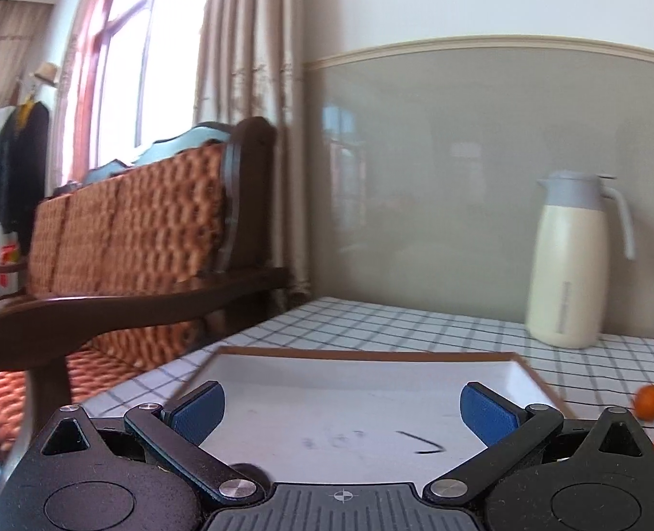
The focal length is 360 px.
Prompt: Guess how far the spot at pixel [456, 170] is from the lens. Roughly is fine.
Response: approx. 0.65m

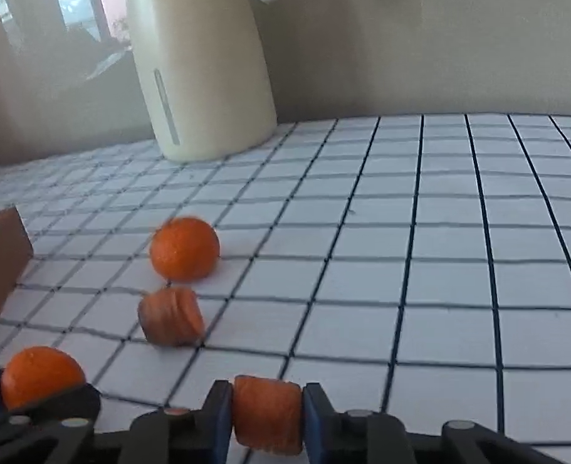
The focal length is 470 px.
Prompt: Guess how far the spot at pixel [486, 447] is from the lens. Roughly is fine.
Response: approx. 0.08m

